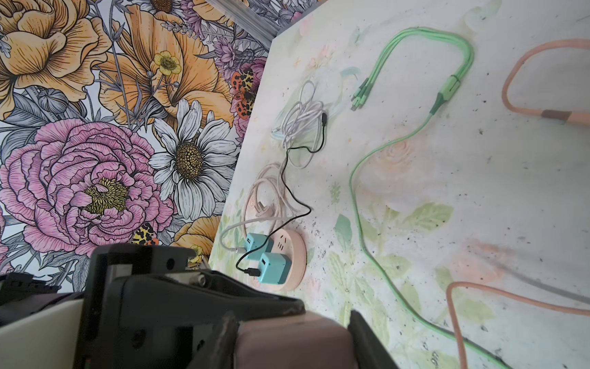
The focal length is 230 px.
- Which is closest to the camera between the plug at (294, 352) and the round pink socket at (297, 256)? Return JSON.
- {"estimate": "plug"}
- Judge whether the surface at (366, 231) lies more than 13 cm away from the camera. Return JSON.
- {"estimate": true}
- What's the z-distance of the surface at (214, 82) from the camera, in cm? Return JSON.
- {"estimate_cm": 72.0}
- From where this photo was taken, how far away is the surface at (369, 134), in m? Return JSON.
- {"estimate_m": 0.348}
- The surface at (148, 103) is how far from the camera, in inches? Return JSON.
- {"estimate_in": 24.8}
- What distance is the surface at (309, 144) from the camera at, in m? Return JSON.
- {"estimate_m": 0.459}
